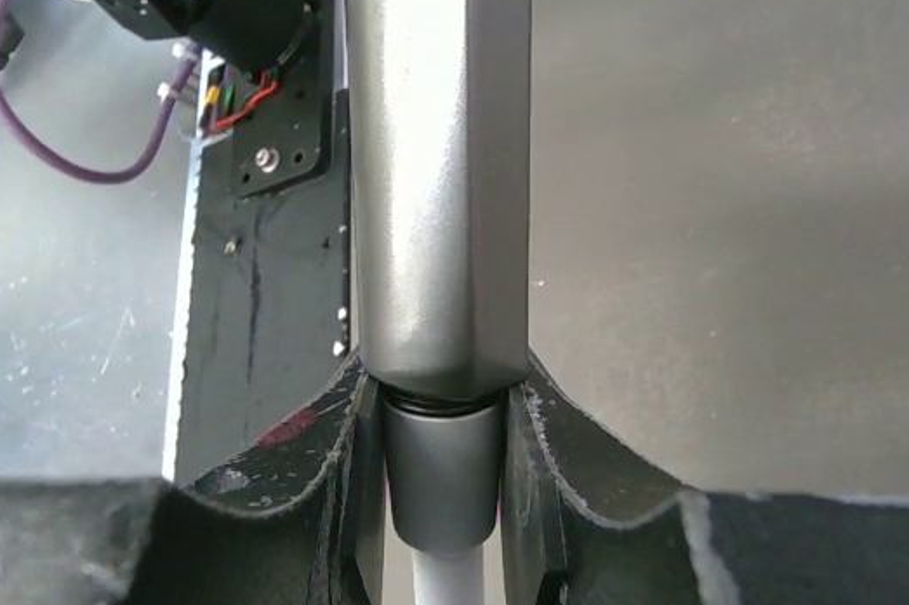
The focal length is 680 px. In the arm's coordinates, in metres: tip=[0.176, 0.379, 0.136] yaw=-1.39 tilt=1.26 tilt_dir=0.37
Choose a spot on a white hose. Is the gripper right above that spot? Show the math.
White hose: pixel (445, 581)
Spot straight below the gripper: (622, 411)
Gap right in the picture ≈ 0.009 m, ignoring height (the point only appears left of the landing spot because of the viewpoint)
Gap up in the picture ≈ -0.043 m
Picture right, in the arm's axes = (cos(yaw), sin(yaw)) = (cos(-1.39), sin(-1.39)) = (0.180, -0.984)
Picture up, in the arm's axes = (-sin(yaw), cos(yaw)) = (0.984, 0.180)
Move = gap right × picture right + gap up × picture up = 0.009 × (0.180, -0.984) + (-0.043) × (0.984, 0.180) = (-0.041, -0.017) m
Target = tip + move = (0.176, 0.379) + (-0.041, -0.017) = (0.135, 0.362) m
Length of the move = √((-0.041)² + (-0.017)²) = 0.044 m
Lined up (within 0.02 m)? 0.044 ≥ 0.02, so no
